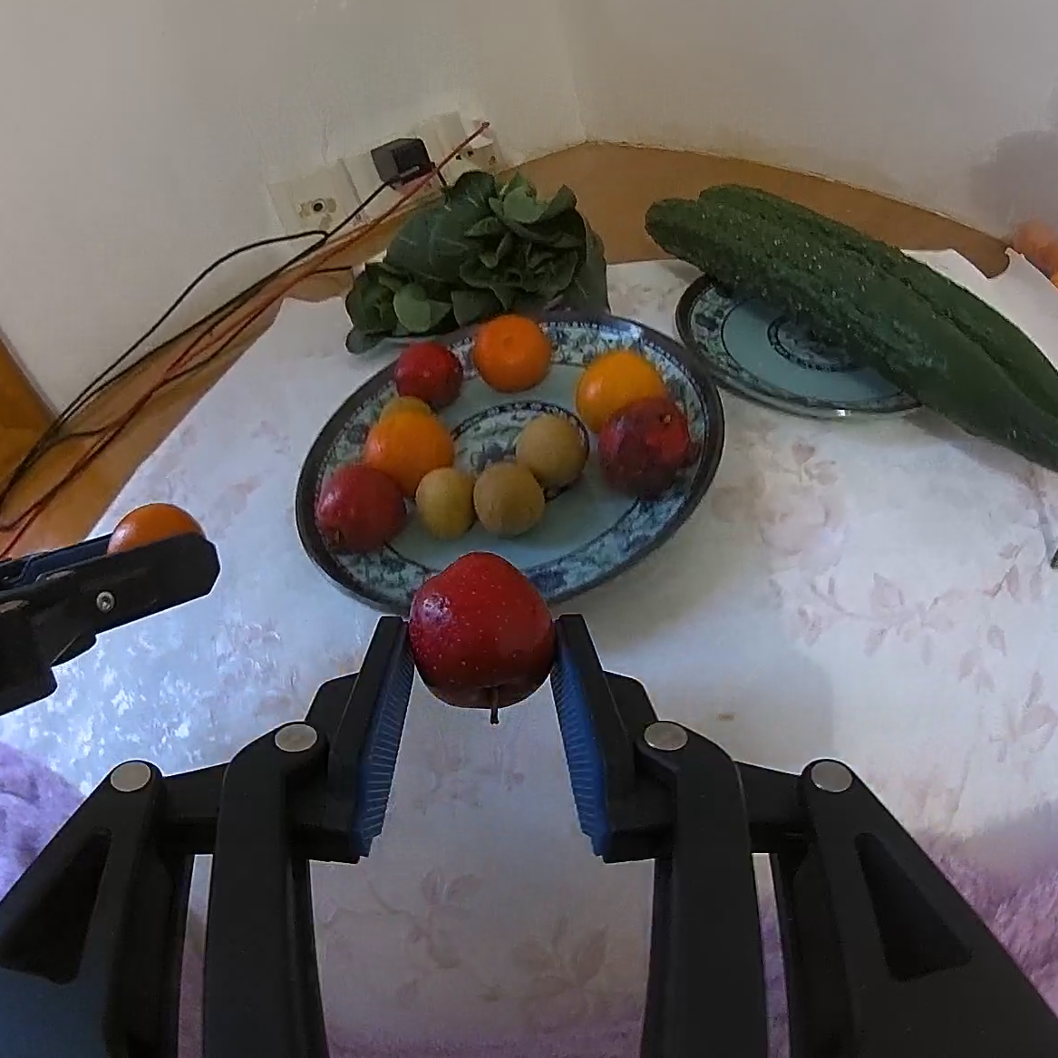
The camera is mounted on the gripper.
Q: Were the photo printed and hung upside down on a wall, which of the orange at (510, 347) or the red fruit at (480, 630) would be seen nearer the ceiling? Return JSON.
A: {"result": "the red fruit"}
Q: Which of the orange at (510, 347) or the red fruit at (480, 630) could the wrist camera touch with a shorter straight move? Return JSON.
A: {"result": "the red fruit"}
